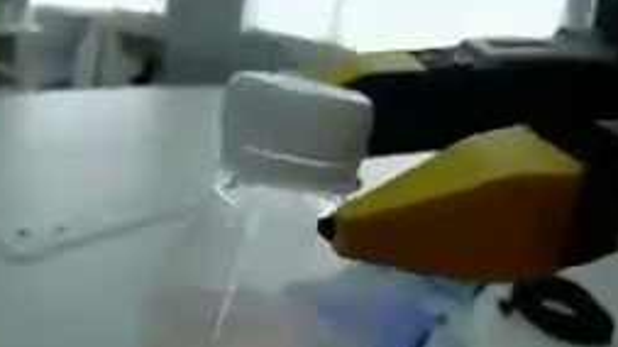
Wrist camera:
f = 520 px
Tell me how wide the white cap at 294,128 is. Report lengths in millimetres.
28 mm
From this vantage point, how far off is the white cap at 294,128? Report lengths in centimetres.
9.4 cm
